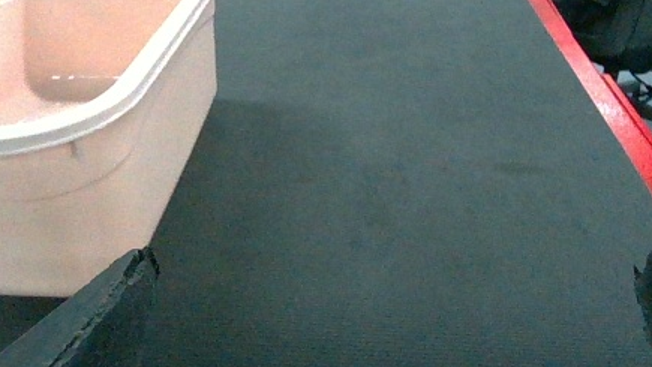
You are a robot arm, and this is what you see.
Along the approach direction, how far must the gripper still advance to reach the box at <15, 192>? Measure in millimetres. Number only. 168
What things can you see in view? A pale peach bin, a dark flat surface with a red edge, some dark items beyond the edge, and parts of my gripper.
Which way must you shift to be aligned with the box at <15, 192>: left or right? left
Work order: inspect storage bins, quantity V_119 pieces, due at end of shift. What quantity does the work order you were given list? V_119 pieces
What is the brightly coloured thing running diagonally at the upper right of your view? It is a red strip along the edge of the dark surface.
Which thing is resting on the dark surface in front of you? A pale peach bin
